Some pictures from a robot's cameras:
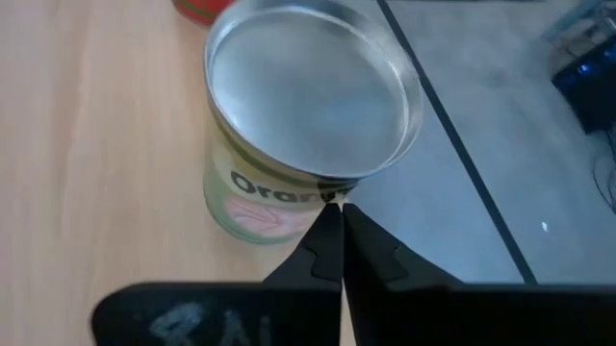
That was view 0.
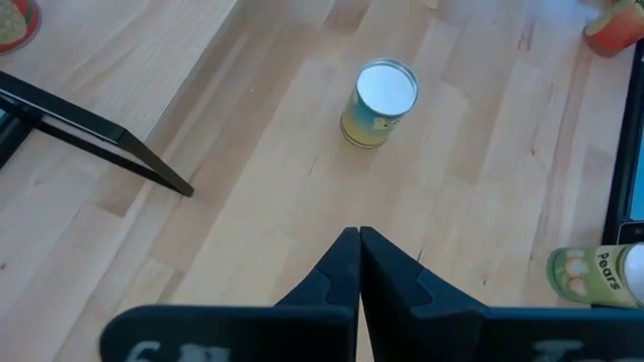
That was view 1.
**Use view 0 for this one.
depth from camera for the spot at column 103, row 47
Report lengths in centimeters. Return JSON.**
{"estimate_cm": 18.1}

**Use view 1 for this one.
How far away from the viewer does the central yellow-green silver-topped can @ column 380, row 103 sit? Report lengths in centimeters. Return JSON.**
{"estimate_cm": 33.9}

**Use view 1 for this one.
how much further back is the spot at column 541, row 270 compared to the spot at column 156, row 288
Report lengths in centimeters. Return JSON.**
{"estimate_cm": 6.1}

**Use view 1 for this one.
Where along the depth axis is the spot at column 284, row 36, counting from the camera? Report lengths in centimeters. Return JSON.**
{"estimate_cm": 45.6}

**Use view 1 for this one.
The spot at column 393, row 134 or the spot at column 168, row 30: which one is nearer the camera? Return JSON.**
{"estimate": "spot at column 168, row 30"}

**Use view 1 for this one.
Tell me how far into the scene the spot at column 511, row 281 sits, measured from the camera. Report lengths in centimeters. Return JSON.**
{"estimate_cm": 40.6}

